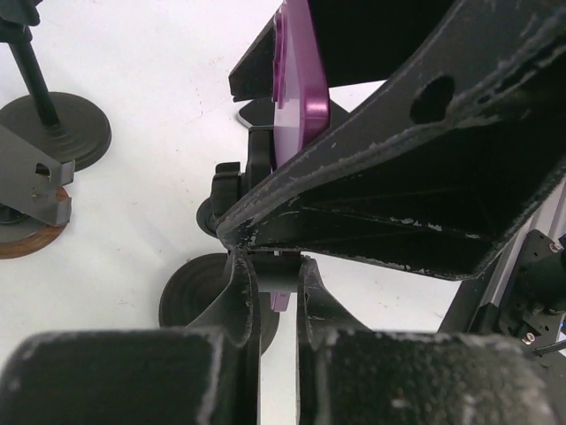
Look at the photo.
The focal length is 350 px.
Input: Where along the depth axis is the brown disc at (14, 250), counting from the camera in centimetres? A rough figure will do.
Output: 31
Input: To center the gripper on the brown disc at (14, 250), go left or right?
Output: left
Input: How far does the hand have to reach forward to get level with the bent grey metal bracket at (32, 176) in centimetres? A rough figure will do.
Output: 13
Input: What lateral correction lines the TCP up with the bent grey metal bracket at (32, 176) in centimetres? A rough figure will do.
Output: 22 left
Input: distance from camera to the purple-cased phone at (302, 97) in centimetres? A rough figure will do.
Output: 9
